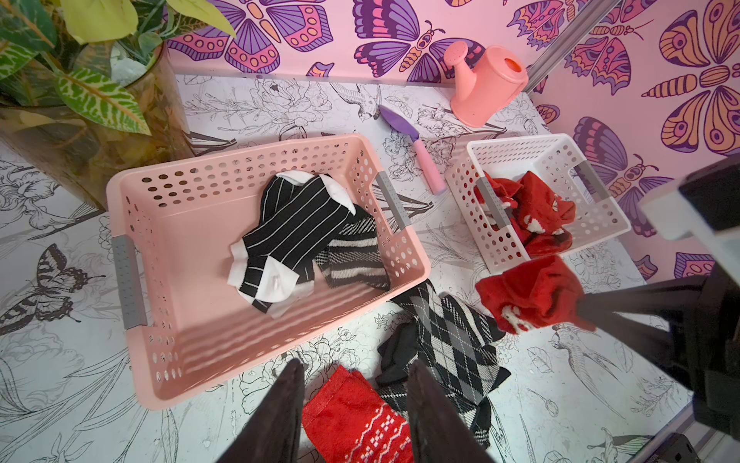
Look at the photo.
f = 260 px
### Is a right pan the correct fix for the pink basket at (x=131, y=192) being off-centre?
no

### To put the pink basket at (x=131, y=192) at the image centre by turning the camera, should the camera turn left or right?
left

